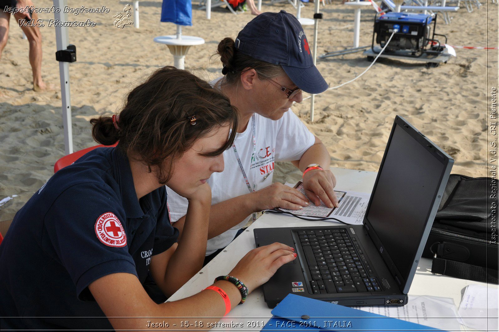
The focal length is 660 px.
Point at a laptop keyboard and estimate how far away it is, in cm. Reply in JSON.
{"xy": [336, 262], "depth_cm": 132.4}
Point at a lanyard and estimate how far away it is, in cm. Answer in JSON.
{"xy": [243, 167], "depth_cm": 169.3}
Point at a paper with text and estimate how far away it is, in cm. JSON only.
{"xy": [341, 213], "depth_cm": 156.4}
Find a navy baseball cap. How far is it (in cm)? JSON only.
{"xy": [282, 48], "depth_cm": 155.9}
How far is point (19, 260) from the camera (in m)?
1.211
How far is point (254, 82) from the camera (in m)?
1.591
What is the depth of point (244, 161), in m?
1.701
